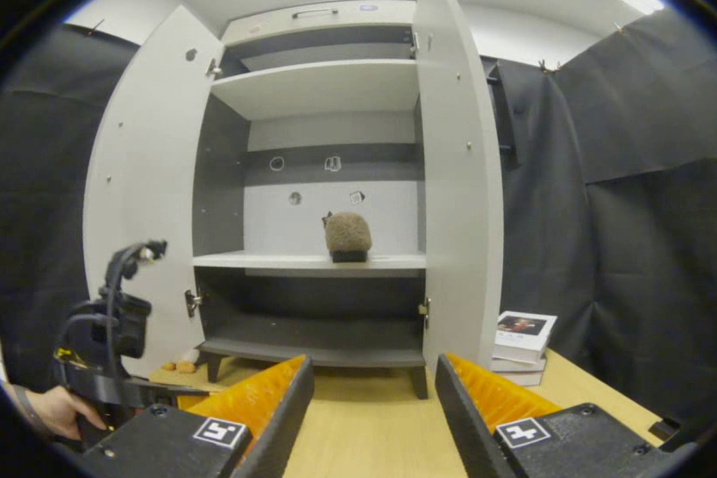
Tell me if the small penguin plush would slide into a 4 centimetres opening without touching the sides. True or false? -> False
What's the camera's distance to the small penguin plush in cm? No need to be exact. -> The small penguin plush sits about 42 centimetres away.
